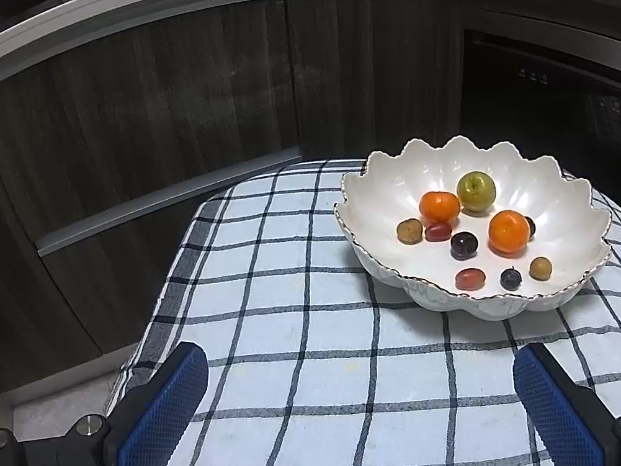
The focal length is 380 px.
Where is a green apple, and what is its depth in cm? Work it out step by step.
Position in the image: (475, 190)
Edges: (467, 173), (486, 211)
Size in pixels = √((486 - 467)² + (211 - 173)²) = 42 px
True size ≈ 5.0 cm
Distance = focal length · true size / size in pixels = 380 · 5.0 / 42 = 45.2 cm
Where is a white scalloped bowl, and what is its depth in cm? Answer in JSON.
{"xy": [564, 195], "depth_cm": 40.2}
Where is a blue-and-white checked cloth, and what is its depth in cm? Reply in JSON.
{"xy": [334, 406], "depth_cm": 26.8}
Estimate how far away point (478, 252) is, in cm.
39.4
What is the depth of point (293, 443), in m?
0.24
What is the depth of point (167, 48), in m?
0.52
